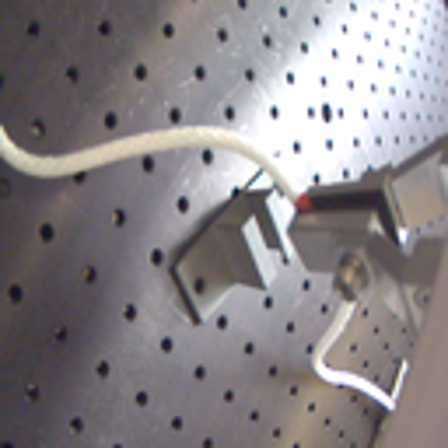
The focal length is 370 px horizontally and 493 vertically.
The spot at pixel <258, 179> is 0.0cm above the work surface.
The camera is 16.7cm above the work surface.
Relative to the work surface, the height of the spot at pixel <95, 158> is 1.8cm.
